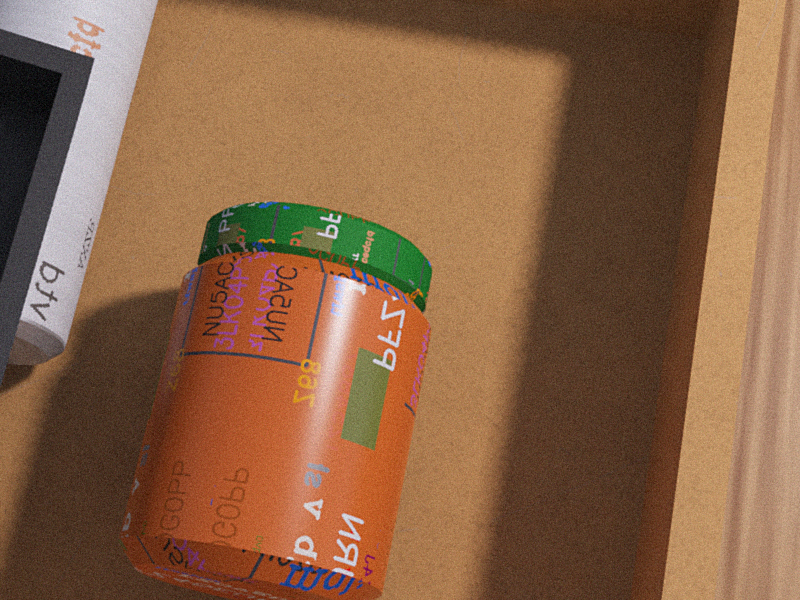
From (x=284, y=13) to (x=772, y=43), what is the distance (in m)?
0.170

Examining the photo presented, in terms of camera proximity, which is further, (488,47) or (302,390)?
(488,47)

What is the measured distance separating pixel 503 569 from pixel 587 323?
0.082 meters

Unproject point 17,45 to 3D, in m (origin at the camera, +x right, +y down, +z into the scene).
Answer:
(-0.105, -0.070, 0.412)

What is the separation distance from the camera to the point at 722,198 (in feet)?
1.337

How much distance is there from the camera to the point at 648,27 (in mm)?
502

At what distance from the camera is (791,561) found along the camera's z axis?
451 mm

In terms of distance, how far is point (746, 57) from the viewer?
0.421 meters

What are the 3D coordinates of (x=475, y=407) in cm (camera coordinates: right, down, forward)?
(2.3, 3.3, 46.5)

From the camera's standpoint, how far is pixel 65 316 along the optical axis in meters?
0.445

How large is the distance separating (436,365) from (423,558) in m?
0.060

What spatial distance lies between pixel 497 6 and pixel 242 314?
16.7 cm

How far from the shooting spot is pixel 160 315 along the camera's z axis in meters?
0.476

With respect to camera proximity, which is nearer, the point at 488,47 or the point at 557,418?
the point at 557,418

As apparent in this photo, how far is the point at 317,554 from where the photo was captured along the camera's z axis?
384 mm

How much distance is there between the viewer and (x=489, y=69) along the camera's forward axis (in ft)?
1.644
